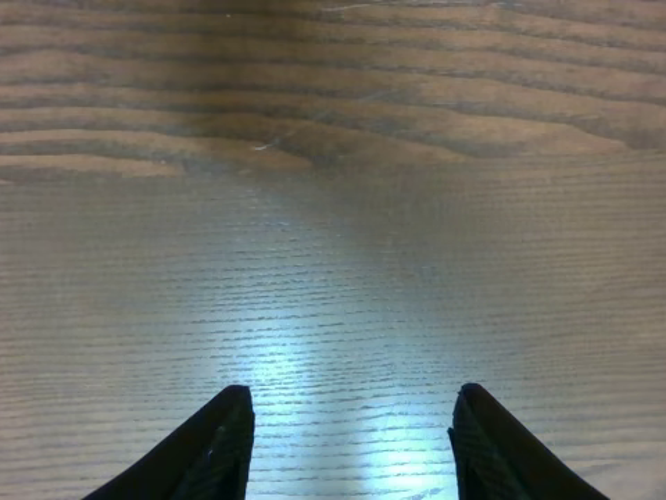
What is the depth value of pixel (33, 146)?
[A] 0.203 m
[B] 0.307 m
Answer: [A]
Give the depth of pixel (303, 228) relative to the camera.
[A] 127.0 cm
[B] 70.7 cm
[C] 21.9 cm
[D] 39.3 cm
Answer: [C]
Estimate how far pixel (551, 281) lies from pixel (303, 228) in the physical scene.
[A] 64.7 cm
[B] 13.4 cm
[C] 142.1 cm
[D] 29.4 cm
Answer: [B]
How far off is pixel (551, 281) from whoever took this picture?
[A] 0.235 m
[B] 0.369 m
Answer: [A]
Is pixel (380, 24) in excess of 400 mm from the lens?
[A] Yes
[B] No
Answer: [B]
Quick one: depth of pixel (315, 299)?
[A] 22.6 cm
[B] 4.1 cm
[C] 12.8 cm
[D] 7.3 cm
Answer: [A]
